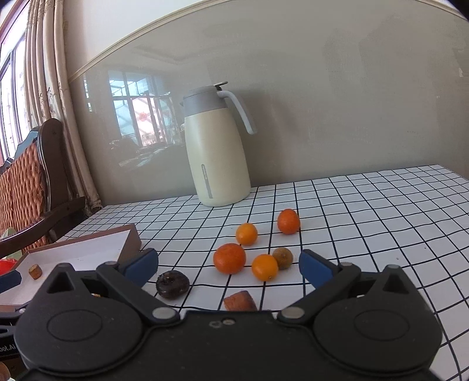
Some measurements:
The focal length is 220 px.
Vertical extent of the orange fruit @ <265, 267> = 1 in
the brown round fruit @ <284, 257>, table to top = 1 in
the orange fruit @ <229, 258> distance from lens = 10 in
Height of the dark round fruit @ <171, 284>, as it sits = 1 in
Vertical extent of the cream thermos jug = 10 in
